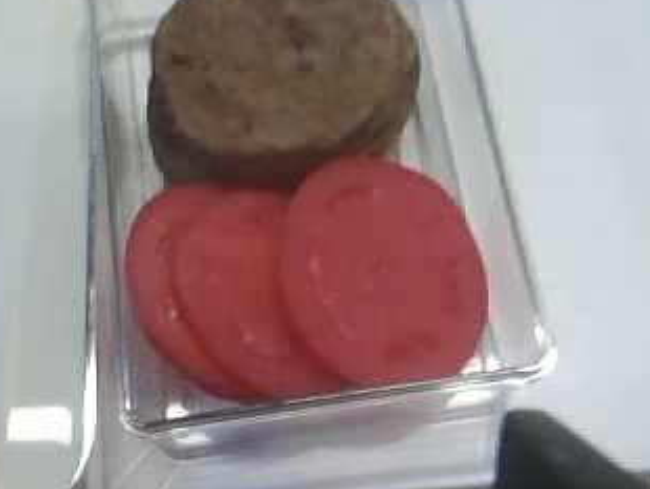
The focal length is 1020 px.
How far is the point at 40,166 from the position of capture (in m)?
0.395

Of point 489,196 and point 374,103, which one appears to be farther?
point 489,196

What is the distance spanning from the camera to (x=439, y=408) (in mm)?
353

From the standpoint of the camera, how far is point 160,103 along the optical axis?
1.187 ft

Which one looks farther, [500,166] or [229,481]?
[500,166]

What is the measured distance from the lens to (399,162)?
0.378 meters

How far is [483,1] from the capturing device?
423 mm

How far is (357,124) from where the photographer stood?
34.6 centimetres

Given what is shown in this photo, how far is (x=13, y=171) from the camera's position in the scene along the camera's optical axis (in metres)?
0.394

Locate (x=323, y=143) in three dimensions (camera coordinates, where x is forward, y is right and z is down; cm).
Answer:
(34.5, 0.0, -3.4)

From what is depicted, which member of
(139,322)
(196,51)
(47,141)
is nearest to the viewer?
(139,322)

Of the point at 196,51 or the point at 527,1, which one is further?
the point at 527,1

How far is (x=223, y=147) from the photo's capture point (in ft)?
1.135

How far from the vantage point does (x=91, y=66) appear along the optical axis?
385 mm

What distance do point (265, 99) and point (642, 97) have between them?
0.150 metres

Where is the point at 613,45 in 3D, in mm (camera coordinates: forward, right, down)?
(414, 112, -77)

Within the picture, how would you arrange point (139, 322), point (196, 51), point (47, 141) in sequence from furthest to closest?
point (47, 141) → point (196, 51) → point (139, 322)

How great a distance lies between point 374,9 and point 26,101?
0.146 meters

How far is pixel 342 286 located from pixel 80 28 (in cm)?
17.0

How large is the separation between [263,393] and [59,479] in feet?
0.250

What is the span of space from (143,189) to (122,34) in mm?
74

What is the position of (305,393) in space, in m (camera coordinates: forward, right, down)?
(0.326, -0.006, 0.048)

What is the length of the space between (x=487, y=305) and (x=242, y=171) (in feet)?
0.313
